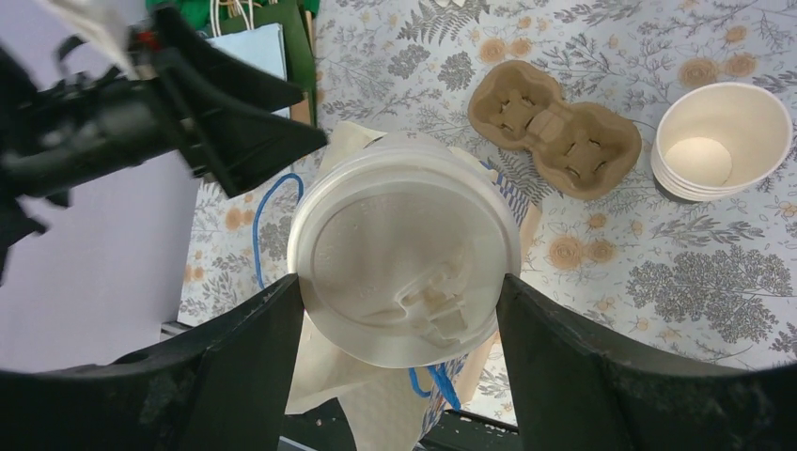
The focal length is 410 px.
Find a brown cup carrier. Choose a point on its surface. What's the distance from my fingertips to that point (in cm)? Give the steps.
Where the fingertips would meet: at (400, 280), depth ≈ 14.9 cm
Brown cup carrier: at (582, 141), depth ≈ 52.0 cm
Forward = object depth - fingertip depth = 52.0 - 14.9 = 37.1 cm
Right of the fingertips ≈ 23.2 cm
Down from the fingertips ≈ -13.2 cm
Total distance = √(forward² + right² + down²) = √(37.1² + 23.2² + (-13.2)²) = 45.7 cm
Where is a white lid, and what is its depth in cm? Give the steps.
Pixel: (405, 240)
Opposite edges: (306, 309), (505, 204)
Apparent size = √((505 - 306)² + (309 - 204)²) = 225 px
True size ≈ 7.9 cm
Depth = focal length · true size / apparent size = 410 · 7.9 / 225 = 14.4 cm
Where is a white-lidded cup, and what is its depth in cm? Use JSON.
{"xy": [723, 133], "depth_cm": 38.1}
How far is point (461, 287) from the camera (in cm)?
14.6
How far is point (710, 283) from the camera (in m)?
0.460
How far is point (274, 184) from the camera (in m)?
0.757
